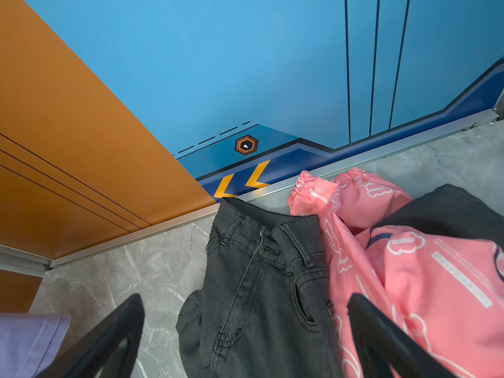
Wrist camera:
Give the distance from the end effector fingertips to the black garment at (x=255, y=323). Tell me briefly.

The fingertips are 23.9 centimetres from the black garment at (x=255, y=323).

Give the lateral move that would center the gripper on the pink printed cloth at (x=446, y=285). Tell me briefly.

Just about 15.5 centimetres to the right.

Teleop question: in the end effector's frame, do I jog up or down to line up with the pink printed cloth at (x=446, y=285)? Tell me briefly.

It's down in the gripper's frame.

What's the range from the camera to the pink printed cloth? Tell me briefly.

Its depth is about 16.2 centimetres.

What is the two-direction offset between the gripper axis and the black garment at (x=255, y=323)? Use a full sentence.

It's 1.6 centimetres to the right and 20.7 centimetres down in the gripper's frame.

